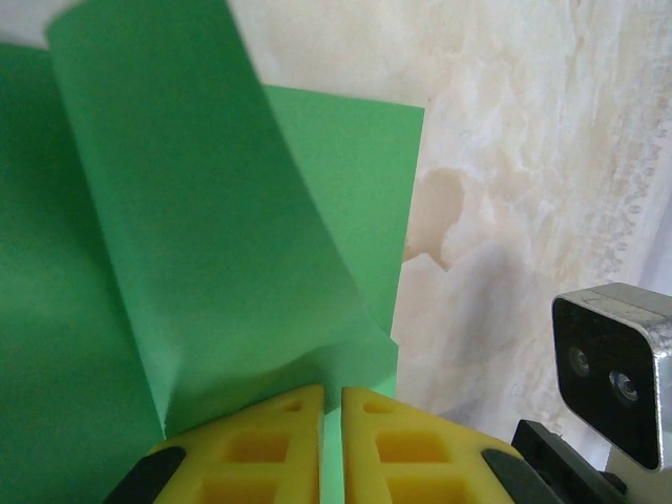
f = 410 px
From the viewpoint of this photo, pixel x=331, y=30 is 2.8 inches away.
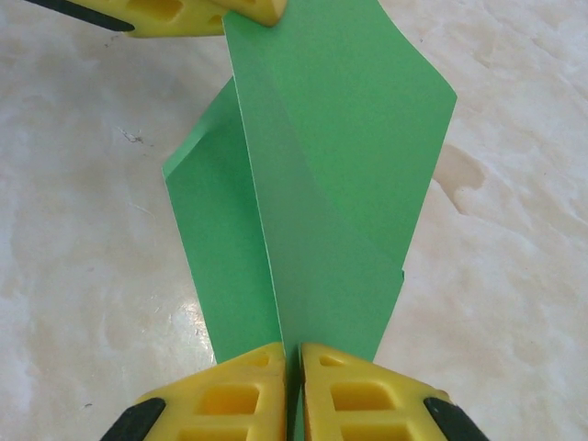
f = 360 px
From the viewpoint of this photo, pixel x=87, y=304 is 4.4 inches away.
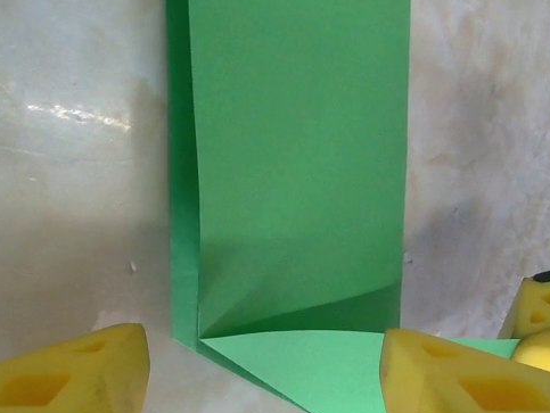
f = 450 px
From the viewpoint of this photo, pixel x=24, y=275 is 3.3 inches away.
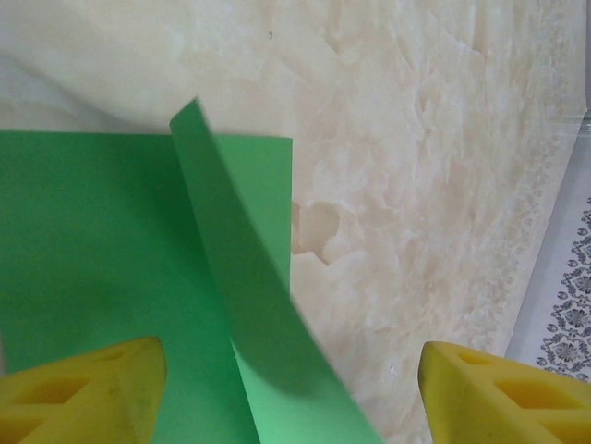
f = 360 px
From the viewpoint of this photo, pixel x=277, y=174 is 5.5 inches away.
